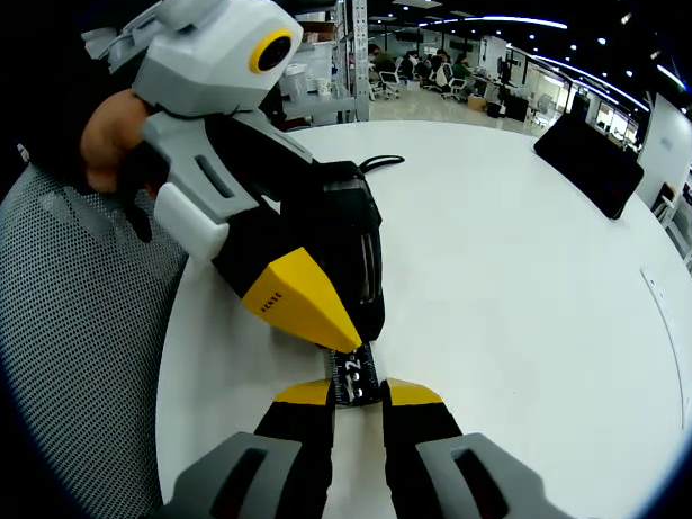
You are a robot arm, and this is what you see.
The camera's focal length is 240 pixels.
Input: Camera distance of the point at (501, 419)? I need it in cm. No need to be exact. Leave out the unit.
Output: 9
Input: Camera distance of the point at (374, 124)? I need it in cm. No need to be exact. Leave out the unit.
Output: 40
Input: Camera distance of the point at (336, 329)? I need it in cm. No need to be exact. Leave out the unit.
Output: 9
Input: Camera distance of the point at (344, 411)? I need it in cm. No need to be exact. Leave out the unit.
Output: 11
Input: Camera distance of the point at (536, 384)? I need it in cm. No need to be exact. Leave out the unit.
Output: 10
